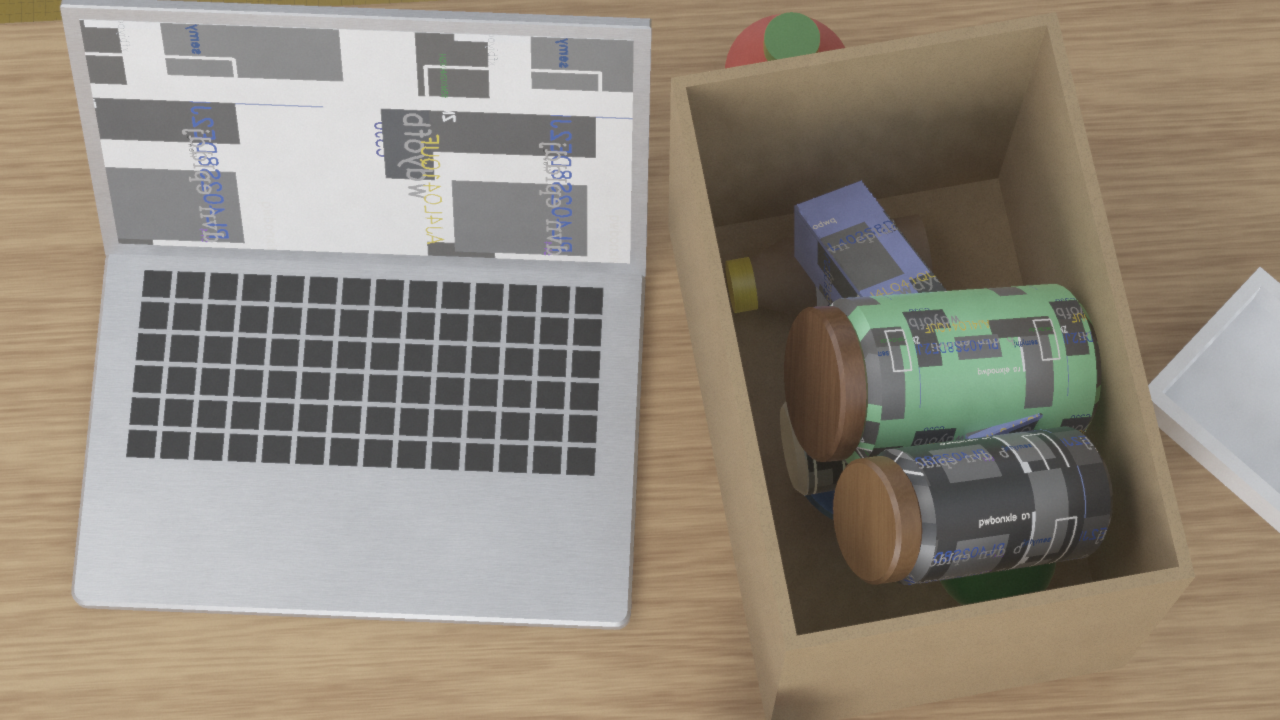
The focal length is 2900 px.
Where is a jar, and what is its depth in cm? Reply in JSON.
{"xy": [972, 506], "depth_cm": 140.1}
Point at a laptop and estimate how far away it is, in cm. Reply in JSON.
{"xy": [364, 311], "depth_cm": 164.9}
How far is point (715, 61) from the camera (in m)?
1.709
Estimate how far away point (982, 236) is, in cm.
167.2
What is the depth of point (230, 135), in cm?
158.5
